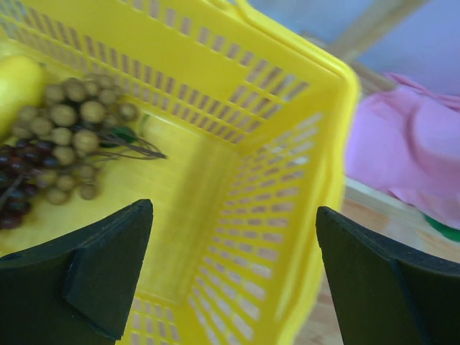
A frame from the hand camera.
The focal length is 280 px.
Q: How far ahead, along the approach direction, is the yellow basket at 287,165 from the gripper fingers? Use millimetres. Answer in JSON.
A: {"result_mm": 112}
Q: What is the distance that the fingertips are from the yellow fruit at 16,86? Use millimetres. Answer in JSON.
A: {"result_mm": 343}
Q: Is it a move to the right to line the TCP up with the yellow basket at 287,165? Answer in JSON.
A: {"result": true}
